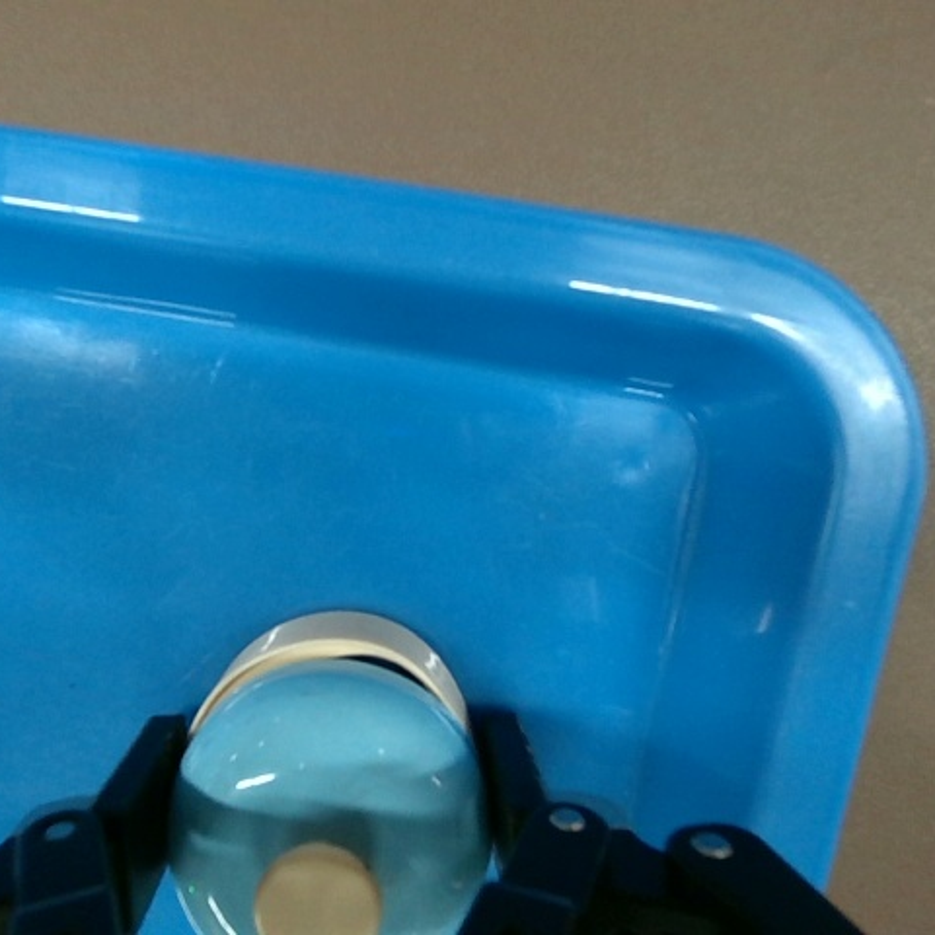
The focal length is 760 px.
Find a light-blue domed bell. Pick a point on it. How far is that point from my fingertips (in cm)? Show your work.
Where the fingertips would meet: pixel (332, 745), depth ≈ 16.4 cm
Light-blue domed bell: pixel (328, 787), depth ≈ 12.1 cm
Ahead = object depth − fingertip depth = 12.1 − 16.4 = -4.3 cm
Right of the fingertips ≈ 0.2 cm
Down from the fingertips ≈ -0.9 cm
Total distance = √(ahead² + right² + down²) = √((-4.3)² + 0.2² + (-0.9)²) = 4.4 cm
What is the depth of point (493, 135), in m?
0.144
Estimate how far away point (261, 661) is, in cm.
14.3
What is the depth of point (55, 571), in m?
0.156
